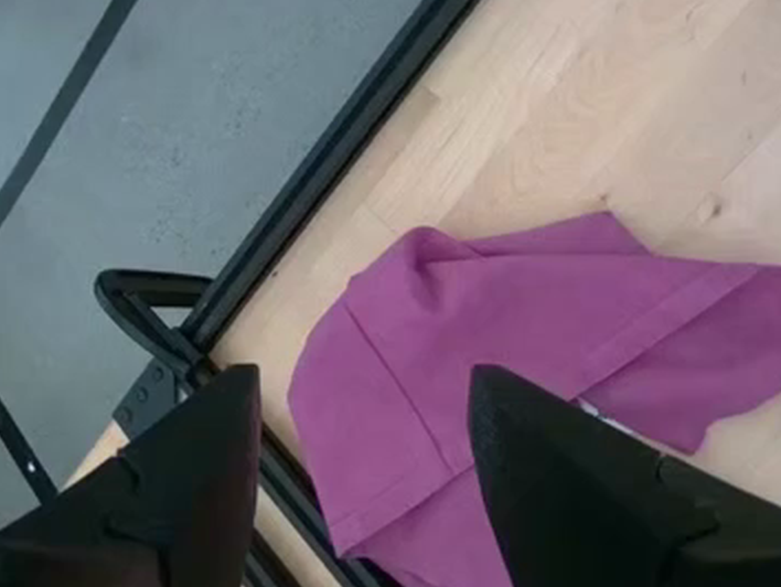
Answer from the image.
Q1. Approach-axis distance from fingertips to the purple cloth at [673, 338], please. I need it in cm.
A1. 20.0 cm.

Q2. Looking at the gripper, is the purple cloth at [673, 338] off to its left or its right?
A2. Right.

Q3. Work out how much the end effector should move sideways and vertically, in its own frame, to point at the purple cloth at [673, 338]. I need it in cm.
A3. Right 15.8 cm, down 8.1 cm.

